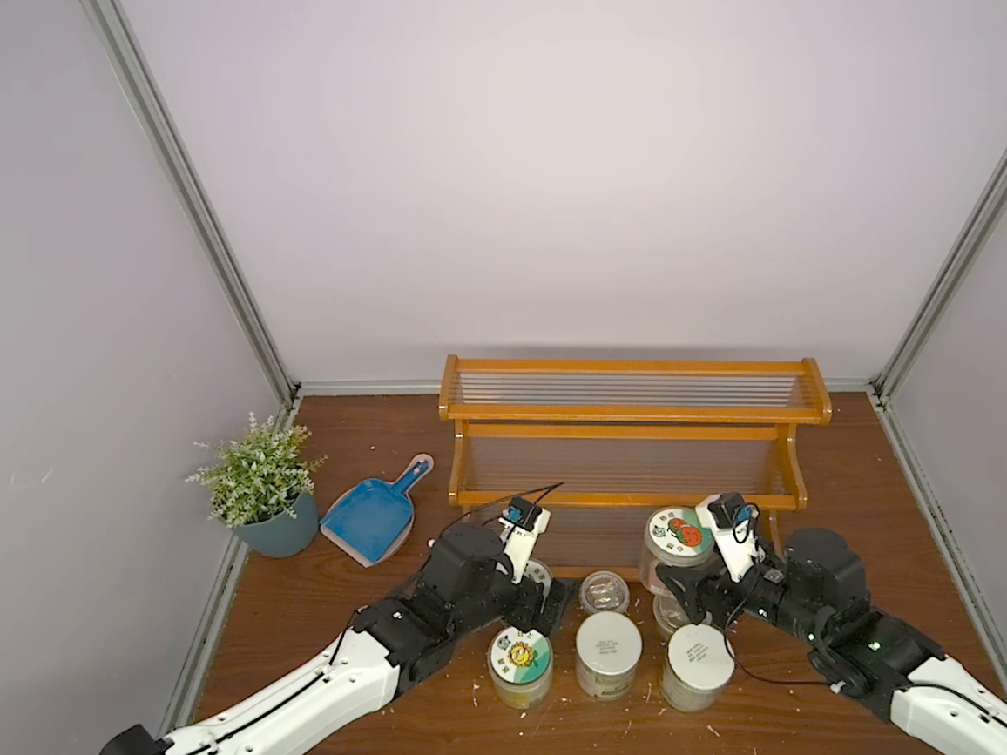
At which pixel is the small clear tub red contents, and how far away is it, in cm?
(602, 590), 89.4 cm
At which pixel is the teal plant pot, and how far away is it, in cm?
(287, 534), 91.5 cm
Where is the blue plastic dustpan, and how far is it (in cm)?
(370, 519), 104.8 cm
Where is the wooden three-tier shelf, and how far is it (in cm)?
(569, 438), 95.9 cm
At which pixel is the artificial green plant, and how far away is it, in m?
(258, 474), 0.890 m
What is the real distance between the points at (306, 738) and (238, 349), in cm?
85.4
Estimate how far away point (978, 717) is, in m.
0.500
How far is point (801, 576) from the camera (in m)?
0.596
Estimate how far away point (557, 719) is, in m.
0.843
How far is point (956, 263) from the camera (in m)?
1.023
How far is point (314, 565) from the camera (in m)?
0.997
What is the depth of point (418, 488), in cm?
106.8
